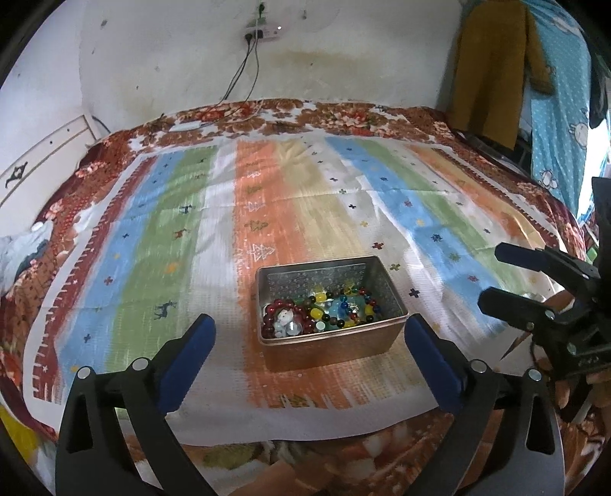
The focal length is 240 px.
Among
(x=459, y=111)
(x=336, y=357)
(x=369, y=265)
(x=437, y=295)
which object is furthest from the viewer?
(x=459, y=111)

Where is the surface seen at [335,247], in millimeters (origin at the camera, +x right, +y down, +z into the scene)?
(42, -8, 378)

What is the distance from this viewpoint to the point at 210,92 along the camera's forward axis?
0.859 metres

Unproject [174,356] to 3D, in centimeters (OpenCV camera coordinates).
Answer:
(-5.1, 3.9, 7.1)

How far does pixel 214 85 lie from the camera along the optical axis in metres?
0.840

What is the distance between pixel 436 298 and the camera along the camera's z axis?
300 millimetres

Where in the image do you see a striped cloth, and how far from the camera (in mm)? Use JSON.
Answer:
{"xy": [298, 198], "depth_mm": 475}

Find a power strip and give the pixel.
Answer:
(264, 32)

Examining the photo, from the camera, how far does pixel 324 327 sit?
259 millimetres

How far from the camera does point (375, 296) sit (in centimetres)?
27.1

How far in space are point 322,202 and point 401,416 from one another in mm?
400

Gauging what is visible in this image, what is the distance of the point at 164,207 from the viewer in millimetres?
429

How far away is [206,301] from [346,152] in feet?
2.062

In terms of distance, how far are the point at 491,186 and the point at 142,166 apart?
1.241 metres

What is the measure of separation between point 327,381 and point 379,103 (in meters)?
1.366

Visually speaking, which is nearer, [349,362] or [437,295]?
[349,362]

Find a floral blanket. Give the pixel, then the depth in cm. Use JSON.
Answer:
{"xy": [313, 114], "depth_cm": 93.4}

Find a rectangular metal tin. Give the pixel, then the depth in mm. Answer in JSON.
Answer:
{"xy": [336, 345], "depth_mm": 203}

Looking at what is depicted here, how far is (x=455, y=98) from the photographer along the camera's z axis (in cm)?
87.8

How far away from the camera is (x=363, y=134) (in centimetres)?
86.8
